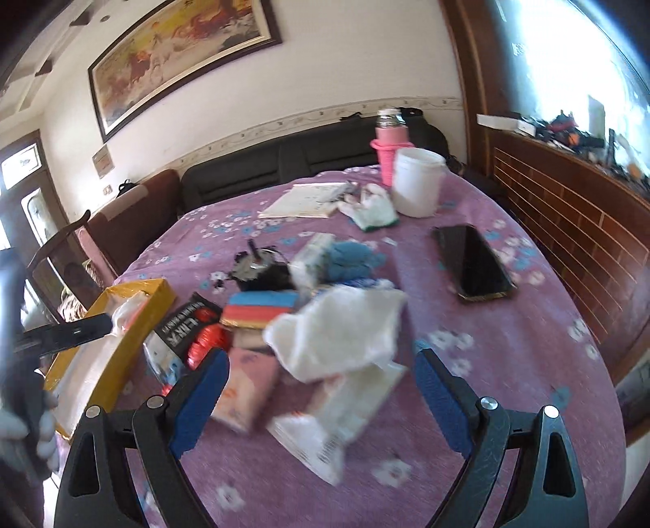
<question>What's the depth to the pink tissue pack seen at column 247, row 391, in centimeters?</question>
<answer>Roughly 19.6cm.</answer>
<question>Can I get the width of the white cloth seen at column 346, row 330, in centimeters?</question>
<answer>Roughly 6.4cm.</answer>
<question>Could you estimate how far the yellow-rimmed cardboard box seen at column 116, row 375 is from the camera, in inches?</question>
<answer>Roughly 9.2in.</answer>
